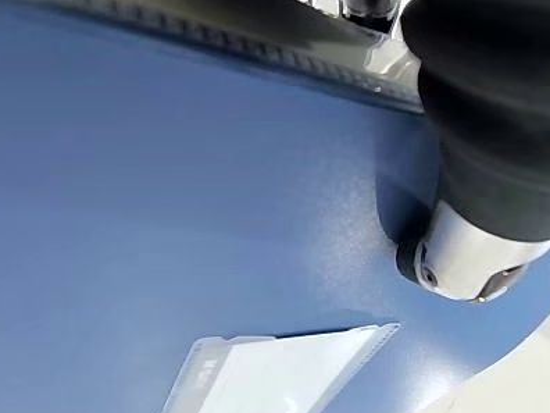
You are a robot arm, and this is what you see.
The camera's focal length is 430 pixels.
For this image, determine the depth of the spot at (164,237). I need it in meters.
That's 0.084 m.
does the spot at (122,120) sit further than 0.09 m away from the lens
no
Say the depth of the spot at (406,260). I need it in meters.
The camera is 0.104 m from the spot at (406,260).
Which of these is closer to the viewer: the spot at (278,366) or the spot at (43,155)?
I'd say the spot at (43,155).
